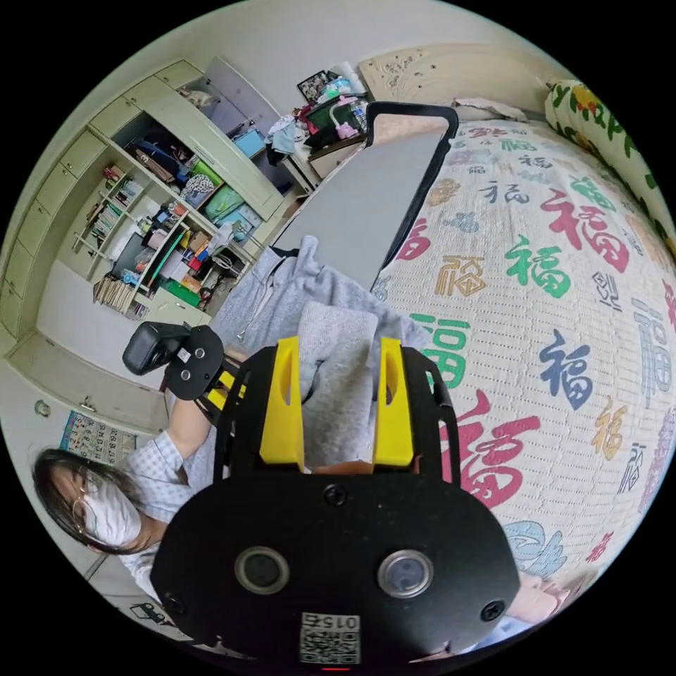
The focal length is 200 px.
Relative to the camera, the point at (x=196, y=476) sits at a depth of 0.36 m.
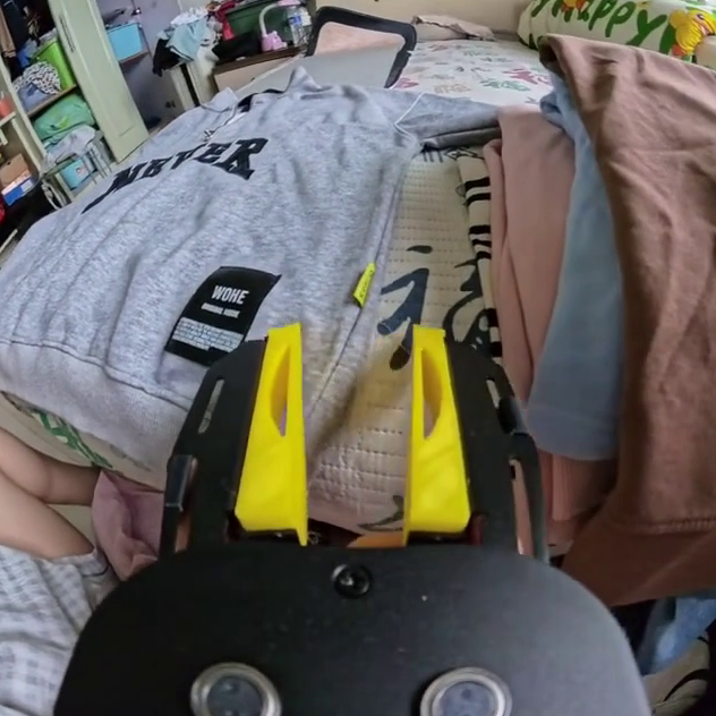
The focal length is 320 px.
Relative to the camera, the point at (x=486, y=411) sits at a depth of 0.08 m.
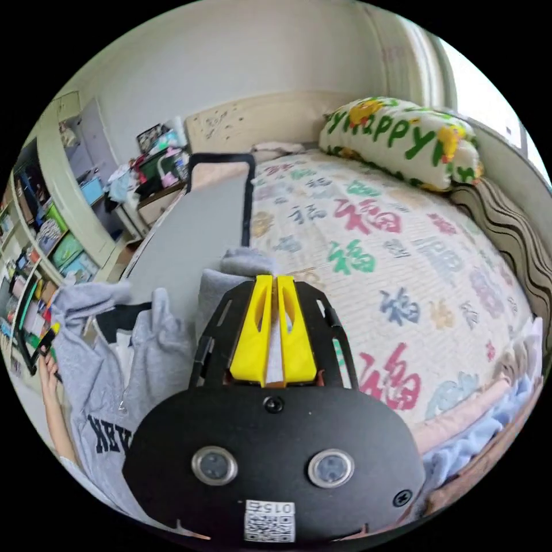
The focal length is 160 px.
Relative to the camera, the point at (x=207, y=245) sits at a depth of 0.49 m.
